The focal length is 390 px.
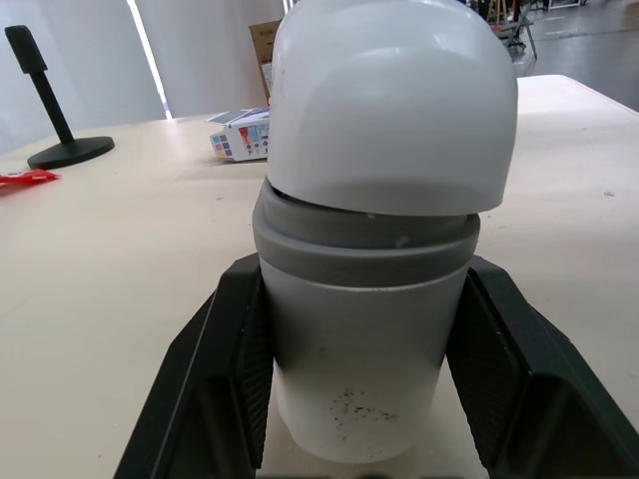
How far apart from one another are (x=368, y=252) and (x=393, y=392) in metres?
0.035

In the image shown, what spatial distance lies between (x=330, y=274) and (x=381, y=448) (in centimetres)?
5.2

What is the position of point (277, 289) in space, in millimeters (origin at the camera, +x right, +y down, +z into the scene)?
(-8, 9, 72)

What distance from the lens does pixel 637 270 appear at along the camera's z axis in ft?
0.515

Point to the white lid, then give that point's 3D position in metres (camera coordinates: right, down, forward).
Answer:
(391, 100), at (0.010, -0.020, 0.056)

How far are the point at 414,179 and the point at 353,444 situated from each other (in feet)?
0.212

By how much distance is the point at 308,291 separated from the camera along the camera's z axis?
0.219ft

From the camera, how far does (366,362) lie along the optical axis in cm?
7.4

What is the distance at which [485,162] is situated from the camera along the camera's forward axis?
60 millimetres

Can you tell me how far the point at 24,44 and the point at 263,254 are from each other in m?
0.493

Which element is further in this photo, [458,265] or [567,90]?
[567,90]

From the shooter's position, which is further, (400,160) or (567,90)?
(567,90)

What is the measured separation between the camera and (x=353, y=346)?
0.072 m

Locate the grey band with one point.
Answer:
(364, 239)

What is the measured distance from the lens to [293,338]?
0.250 feet

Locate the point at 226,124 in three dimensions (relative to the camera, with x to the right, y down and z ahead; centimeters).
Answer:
(-8.7, -10.6, 35.7)

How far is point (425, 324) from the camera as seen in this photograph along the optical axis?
71 millimetres

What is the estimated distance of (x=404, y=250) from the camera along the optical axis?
0.062 meters

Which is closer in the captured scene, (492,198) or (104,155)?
(492,198)
